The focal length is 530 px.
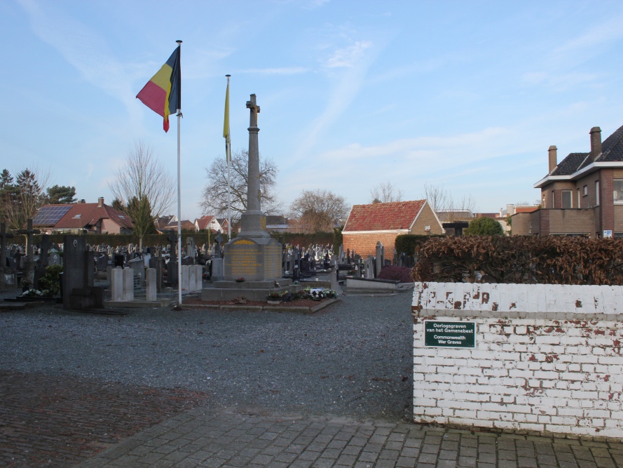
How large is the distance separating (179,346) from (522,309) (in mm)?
5743

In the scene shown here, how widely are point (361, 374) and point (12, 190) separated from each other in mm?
67504

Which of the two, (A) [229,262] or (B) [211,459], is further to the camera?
(A) [229,262]

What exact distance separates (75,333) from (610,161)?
32037 mm

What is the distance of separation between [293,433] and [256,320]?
6.84 m

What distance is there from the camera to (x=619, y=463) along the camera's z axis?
3809 mm

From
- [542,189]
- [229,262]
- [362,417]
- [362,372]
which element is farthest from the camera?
[542,189]

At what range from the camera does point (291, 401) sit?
5546mm

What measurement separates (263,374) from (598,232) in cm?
3234

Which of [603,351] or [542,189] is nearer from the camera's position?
[603,351]

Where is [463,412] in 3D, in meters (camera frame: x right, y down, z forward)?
(1.30, 1.52, 4.51)

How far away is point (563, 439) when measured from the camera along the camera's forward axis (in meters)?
4.28

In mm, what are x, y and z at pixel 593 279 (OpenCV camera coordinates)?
(2565, 414, 4817)

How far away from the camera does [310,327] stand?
10305mm

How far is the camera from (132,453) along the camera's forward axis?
13.5 feet

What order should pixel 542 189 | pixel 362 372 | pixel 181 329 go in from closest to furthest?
pixel 362 372
pixel 181 329
pixel 542 189

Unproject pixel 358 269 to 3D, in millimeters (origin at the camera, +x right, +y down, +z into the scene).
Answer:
(2058, 1541, 23229)

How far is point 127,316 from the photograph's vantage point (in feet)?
39.3

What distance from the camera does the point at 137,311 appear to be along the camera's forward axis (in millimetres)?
12699

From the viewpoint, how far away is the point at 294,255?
78.2 feet

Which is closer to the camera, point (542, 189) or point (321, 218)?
point (542, 189)

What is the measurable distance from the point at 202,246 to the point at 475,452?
1951 inches

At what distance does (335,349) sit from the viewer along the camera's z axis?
811 cm
